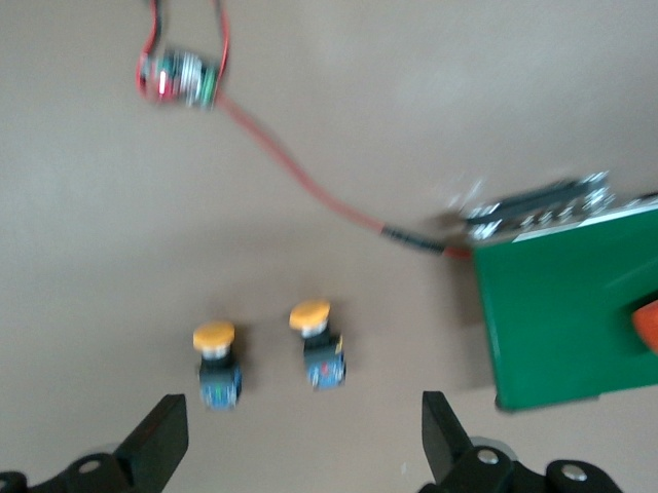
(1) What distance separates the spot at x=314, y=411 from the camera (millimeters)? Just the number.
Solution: 425
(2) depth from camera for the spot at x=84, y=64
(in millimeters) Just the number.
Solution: 346
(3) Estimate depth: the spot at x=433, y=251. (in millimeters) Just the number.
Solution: 376
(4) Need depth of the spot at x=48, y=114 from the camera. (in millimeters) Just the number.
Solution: 358
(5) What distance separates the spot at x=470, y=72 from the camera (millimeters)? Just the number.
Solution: 337
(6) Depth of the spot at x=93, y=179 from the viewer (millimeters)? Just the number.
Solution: 371
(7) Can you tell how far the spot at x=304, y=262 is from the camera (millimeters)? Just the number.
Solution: 384
